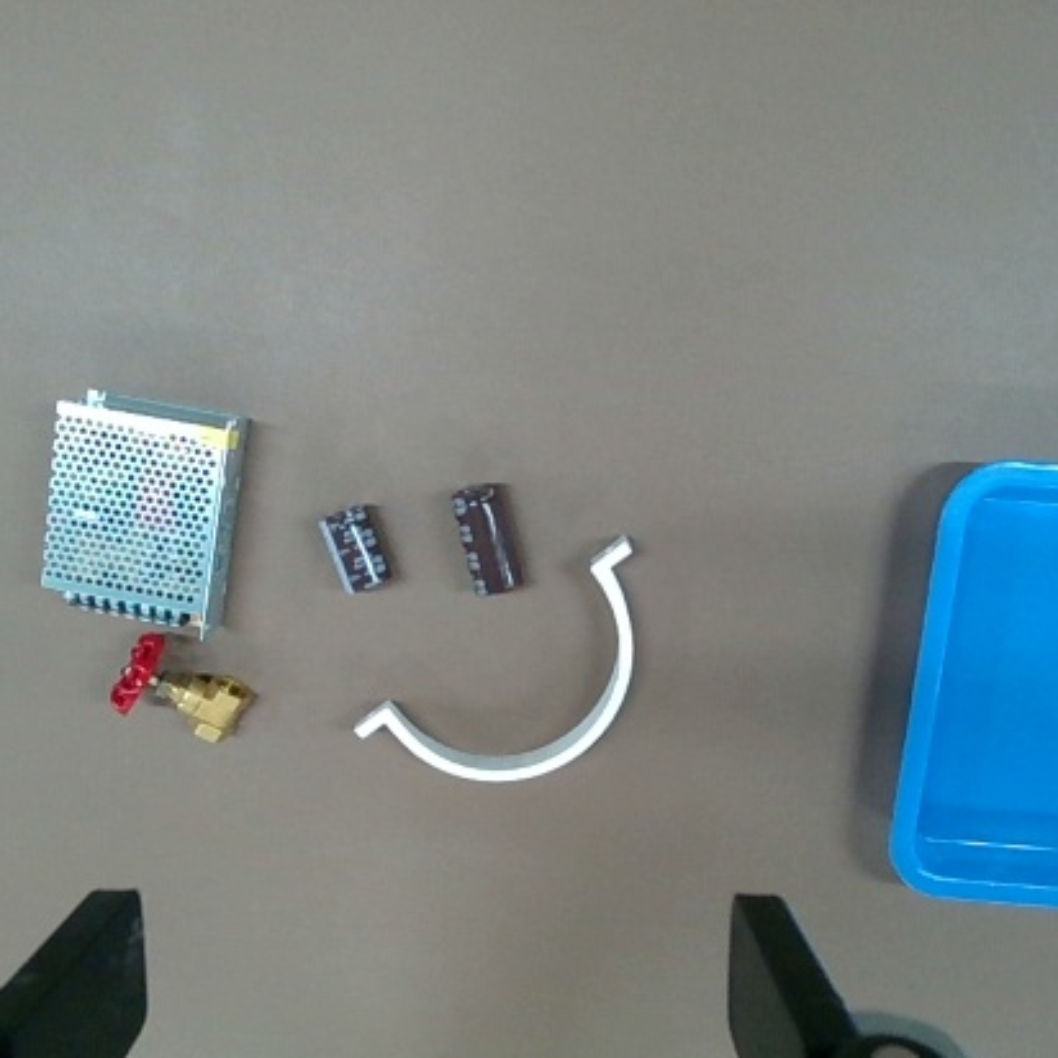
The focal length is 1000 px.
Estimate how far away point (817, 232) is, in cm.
56.0
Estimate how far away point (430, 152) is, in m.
0.56
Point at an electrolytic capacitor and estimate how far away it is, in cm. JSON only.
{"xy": [481, 512], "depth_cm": 57.3}
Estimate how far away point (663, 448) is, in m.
0.58
